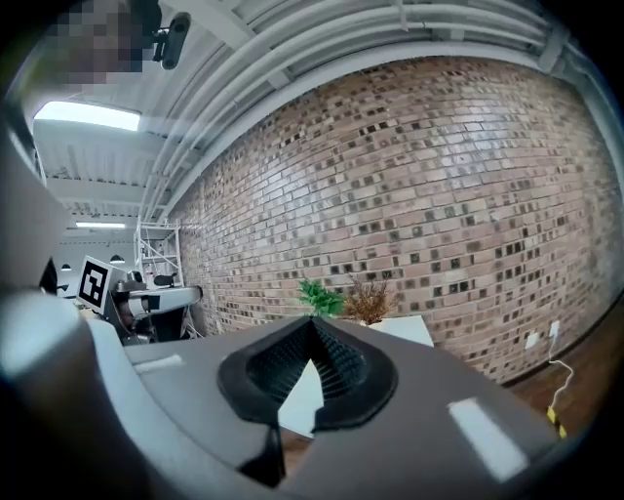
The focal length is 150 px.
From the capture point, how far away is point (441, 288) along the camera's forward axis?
0.552 m

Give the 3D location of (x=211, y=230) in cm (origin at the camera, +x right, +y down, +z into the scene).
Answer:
(-104.6, -15.5, 134.0)

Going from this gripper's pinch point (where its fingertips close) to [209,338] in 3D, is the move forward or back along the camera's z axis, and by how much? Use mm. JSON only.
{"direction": "back", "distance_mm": 51}

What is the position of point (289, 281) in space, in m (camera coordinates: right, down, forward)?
(-0.151, 0.228, 0.920)

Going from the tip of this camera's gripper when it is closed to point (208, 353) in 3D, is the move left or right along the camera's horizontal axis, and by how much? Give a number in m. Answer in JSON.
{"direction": "left", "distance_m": 0.035}

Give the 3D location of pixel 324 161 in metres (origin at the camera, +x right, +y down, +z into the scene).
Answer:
(0.067, -0.494, 0.792)

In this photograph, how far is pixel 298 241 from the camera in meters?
0.880

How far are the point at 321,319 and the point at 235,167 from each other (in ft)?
4.868

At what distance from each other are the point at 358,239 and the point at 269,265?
611 mm

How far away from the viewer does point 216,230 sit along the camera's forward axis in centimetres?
128.5

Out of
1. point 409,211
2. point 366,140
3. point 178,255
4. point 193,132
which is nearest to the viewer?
point 409,211

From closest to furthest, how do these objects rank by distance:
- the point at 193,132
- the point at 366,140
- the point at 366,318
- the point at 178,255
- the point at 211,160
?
the point at 366,318
the point at 366,140
the point at 193,132
the point at 211,160
the point at 178,255

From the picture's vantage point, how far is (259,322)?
3.482 feet

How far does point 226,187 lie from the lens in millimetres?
1210

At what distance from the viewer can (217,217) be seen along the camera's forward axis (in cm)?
127.6

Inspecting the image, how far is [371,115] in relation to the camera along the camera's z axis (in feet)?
2.137

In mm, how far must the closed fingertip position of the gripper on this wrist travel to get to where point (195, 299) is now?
179

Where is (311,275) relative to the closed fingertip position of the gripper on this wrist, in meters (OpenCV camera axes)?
(0.000, 0.121, 0.742)

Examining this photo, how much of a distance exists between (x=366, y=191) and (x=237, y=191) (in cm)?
102.8

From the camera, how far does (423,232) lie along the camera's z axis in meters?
0.589

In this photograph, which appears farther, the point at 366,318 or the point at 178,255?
the point at 178,255

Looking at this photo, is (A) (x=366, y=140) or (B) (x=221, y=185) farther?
(B) (x=221, y=185)

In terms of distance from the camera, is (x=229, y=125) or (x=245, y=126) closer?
(x=245, y=126)

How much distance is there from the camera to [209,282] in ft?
4.575

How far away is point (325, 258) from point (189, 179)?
230.1cm

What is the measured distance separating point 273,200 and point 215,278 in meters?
1.026

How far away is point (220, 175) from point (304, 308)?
146.5 centimetres
